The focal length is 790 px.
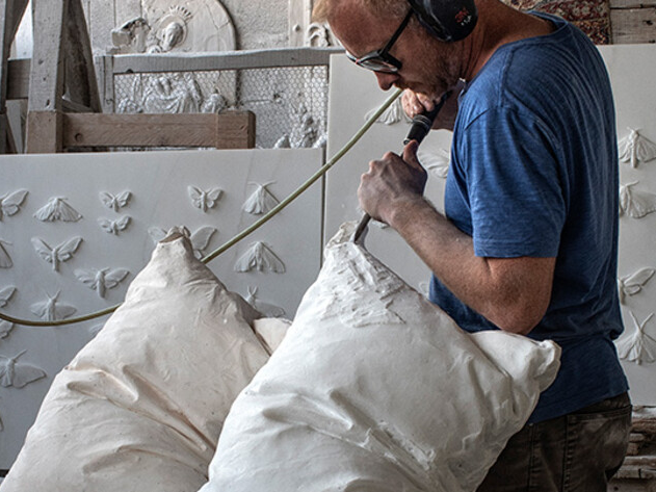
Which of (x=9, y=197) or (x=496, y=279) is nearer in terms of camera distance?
(x=496, y=279)

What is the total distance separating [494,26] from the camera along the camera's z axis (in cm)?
118

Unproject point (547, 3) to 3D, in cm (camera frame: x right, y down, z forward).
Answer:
(95, -105, 343)

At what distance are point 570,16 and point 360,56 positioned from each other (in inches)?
98.3

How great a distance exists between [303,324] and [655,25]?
111 inches

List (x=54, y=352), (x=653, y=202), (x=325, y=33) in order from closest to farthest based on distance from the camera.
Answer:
(x=653, y=202)
(x=54, y=352)
(x=325, y=33)

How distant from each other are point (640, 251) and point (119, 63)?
3.27 metres

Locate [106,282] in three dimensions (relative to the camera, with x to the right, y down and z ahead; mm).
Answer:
(-796, 131, 2828)

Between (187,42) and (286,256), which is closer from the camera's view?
(286,256)

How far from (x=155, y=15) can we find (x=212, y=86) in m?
1.21

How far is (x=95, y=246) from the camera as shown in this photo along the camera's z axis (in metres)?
2.84

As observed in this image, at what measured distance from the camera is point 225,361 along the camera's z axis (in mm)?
1344

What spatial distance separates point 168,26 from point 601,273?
19.9ft

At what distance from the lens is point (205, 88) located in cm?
599

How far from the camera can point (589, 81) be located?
1149mm

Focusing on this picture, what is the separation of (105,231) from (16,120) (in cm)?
216

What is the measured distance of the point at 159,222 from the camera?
2.80m

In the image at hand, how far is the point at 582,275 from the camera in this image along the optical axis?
1.12 m

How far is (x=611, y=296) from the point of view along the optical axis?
1.22m

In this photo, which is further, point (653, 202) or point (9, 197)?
point (9, 197)

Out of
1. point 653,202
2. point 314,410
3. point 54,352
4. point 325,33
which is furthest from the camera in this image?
point 325,33

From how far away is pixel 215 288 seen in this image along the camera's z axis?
147 cm

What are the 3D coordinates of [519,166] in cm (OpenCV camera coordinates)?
(25, -10, 103)
